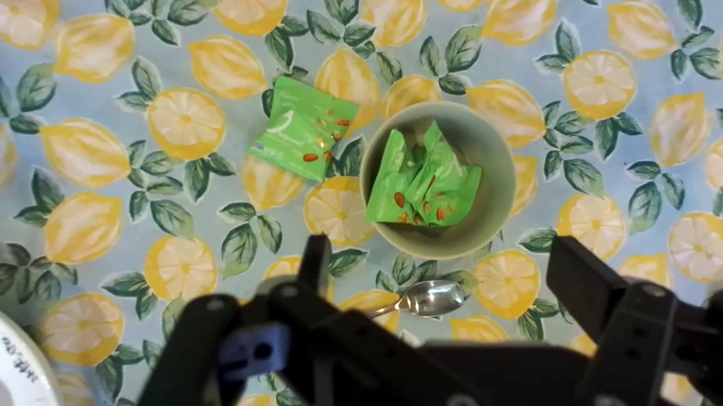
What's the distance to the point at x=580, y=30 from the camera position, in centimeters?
44.5 cm
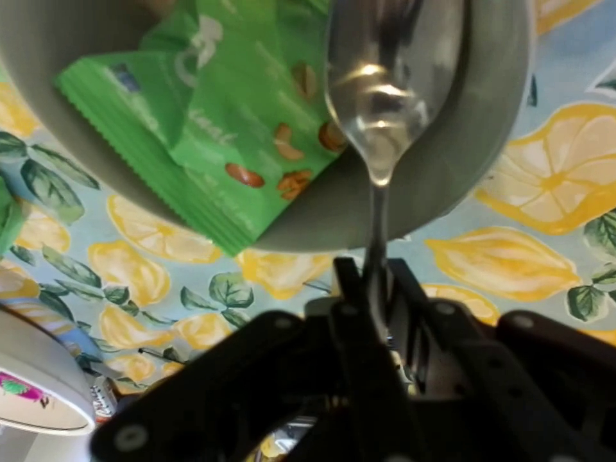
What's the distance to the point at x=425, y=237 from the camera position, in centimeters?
26.4 cm
